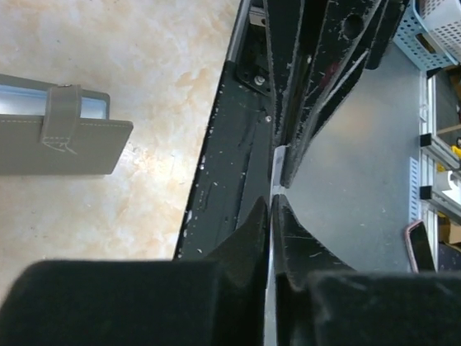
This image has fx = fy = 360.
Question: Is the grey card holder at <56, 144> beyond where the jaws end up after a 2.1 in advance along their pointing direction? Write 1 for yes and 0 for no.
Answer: 1

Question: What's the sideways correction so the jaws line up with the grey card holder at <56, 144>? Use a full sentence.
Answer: Measured sideways from the fingers, the position of the grey card holder at <56, 144> is 6.6 in to the left.

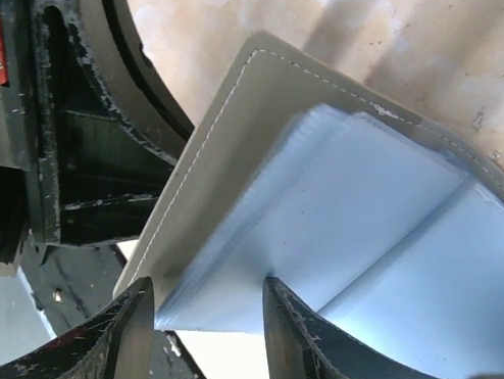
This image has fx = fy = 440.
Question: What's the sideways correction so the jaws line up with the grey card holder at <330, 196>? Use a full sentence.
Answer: Measured sideways from the fingers, the position of the grey card holder at <330, 196> is 1.4 in to the right.

